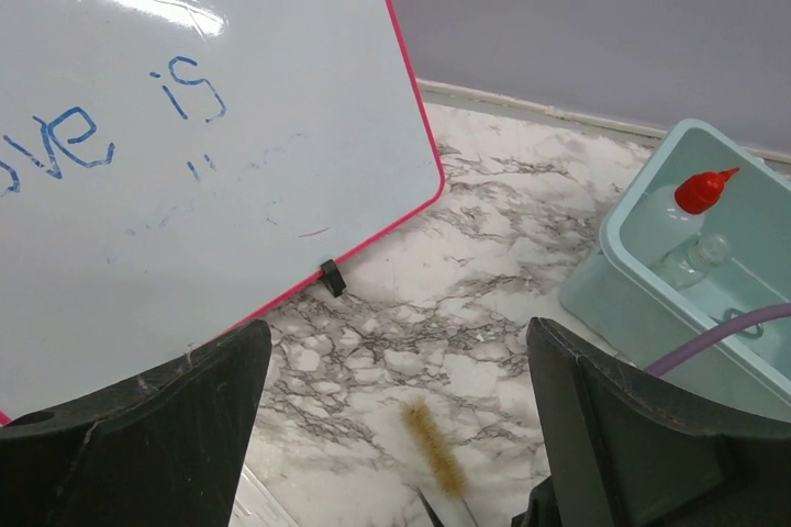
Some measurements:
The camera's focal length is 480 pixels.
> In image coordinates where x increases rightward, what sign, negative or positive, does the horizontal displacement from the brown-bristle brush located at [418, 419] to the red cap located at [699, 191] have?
positive
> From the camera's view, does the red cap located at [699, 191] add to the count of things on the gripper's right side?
yes
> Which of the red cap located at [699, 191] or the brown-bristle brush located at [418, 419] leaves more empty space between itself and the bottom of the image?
the red cap
